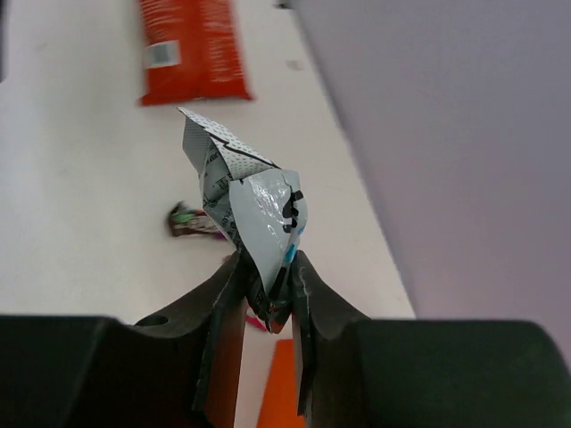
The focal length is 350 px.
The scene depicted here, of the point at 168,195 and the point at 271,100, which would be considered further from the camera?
the point at 271,100

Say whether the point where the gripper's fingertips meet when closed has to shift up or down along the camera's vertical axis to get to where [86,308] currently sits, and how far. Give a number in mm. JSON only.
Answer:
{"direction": "down", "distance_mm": 95}

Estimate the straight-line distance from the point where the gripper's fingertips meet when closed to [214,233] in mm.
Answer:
395

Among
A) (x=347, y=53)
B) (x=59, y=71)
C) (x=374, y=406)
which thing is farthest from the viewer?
(x=347, y=53)

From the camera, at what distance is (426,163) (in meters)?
0.569

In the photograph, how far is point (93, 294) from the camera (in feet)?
1.446

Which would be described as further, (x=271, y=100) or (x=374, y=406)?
(x=271, y=100)

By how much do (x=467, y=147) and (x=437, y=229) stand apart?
0.471 feet

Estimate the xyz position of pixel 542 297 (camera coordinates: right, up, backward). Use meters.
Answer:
(0.347, -0.106, -0.468)

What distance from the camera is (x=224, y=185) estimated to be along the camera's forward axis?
0.127m

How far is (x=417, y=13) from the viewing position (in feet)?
1.710

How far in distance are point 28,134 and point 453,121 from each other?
60.7 cm

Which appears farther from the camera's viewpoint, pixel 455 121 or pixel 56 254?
pixel 455 121

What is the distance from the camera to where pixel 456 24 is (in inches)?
18.87

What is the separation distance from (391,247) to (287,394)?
1.173 feet

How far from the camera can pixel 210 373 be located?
0.197 ft

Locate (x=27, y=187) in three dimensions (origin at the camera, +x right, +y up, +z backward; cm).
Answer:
(-34.0, 4.2, -45.4)

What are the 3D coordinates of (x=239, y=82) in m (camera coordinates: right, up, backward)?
(-0.080, 0.237, -0.604)

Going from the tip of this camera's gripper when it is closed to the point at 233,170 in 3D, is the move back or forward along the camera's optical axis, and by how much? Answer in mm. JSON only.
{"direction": "back", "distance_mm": 25}

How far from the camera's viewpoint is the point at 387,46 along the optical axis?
0.579 m

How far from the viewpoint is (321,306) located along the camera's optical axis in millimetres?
86

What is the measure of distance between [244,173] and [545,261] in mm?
491

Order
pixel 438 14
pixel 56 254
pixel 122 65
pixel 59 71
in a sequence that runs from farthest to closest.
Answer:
pixel 122 65 → pixel 59 71 → pixel 438 14 → pixel 56 254

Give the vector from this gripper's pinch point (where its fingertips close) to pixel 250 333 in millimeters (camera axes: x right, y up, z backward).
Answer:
(-45, -149, -357)

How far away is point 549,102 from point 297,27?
0.525m

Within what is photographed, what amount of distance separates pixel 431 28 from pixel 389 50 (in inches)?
3.11

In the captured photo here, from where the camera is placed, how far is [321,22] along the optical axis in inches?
27.15
